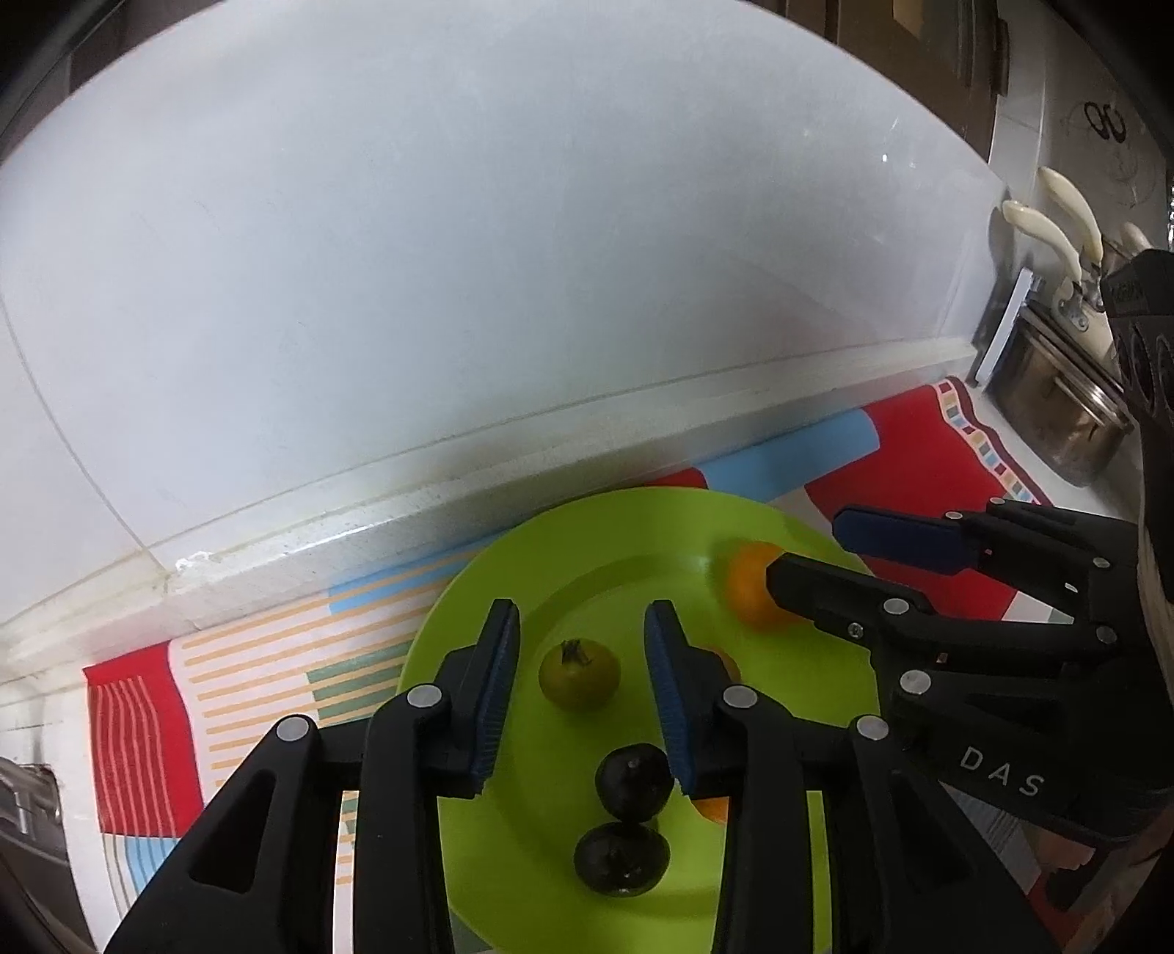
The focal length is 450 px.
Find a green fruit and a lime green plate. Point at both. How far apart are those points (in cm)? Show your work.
Green fruit: at (580, 671), depth ~ 14.6 cm
Lime green plate: at (585, 568), depth ~ 18.8 cm
Gap in the image plane ~ 3.0 cm
Depth gap = 18.8 - 14.6 = 4.2 cm
Straight-line distance = sqrt(gap in the image plane**2 + depth gap**2) = sqrt(3.0**2 + 4.2**2) = 5.2 cm
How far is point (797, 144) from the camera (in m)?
0.132
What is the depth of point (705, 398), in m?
0.219
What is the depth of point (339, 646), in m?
0.165
